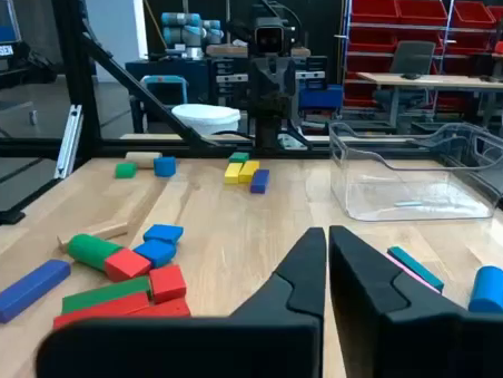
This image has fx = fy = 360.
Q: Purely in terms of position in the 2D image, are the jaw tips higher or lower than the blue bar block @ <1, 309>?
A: Higher.
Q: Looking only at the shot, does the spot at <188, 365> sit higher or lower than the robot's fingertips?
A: Lower.
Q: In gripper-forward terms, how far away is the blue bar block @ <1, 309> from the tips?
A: 0.160 m.
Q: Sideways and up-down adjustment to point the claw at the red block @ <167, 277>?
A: Left by 0.133 m, then down by 0.161 m.
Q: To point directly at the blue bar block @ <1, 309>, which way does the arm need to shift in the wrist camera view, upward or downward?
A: Down.
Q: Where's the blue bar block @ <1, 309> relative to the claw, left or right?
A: Left.
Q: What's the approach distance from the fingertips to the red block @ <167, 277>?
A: 0.203 m.
